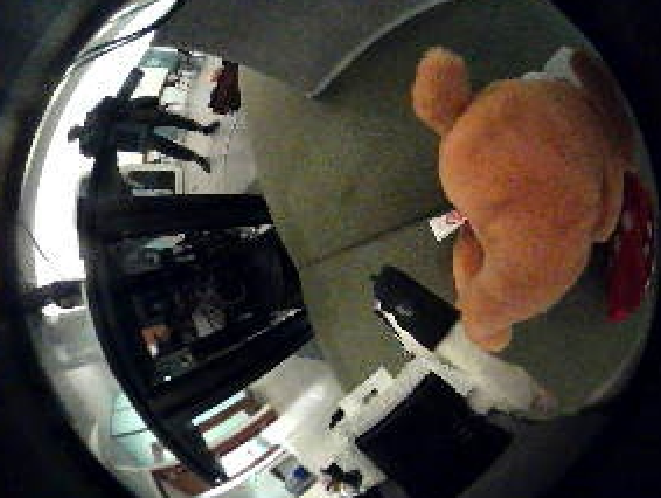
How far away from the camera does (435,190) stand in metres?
0.115

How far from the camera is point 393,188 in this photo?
5.26 inches

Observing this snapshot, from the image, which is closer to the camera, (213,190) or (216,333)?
(216,333)

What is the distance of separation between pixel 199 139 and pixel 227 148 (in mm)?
1243

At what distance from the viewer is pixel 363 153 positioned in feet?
0.465

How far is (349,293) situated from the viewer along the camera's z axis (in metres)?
0.183

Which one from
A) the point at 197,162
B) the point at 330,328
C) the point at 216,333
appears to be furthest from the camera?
the point at 197,162

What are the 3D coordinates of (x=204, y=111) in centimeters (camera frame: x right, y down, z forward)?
(-184.7, -195.7, 171.6)

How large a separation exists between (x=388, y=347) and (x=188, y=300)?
2.073ft

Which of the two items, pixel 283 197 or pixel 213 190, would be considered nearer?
pixel 283 197

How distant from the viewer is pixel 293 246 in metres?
0.233

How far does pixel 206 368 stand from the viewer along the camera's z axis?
0.177 meters

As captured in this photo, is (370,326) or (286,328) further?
(286,328)

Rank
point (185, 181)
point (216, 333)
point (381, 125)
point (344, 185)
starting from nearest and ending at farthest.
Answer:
point (381, 125) → point (344, 185) → point (216, 333) → point (185, 181)

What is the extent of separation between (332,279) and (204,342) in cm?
40.9

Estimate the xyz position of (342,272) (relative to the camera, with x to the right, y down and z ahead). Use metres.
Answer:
(0.012, 0.025, 0.184)

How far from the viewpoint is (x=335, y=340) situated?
211mm

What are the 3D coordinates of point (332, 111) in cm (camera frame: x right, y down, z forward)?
(0.1, -14.1, 14.8)

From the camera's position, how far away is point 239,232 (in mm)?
517

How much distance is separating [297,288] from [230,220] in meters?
0.232

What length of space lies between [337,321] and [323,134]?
8.31 inches

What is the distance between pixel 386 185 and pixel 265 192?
18.7cm

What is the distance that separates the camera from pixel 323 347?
0.232 meters
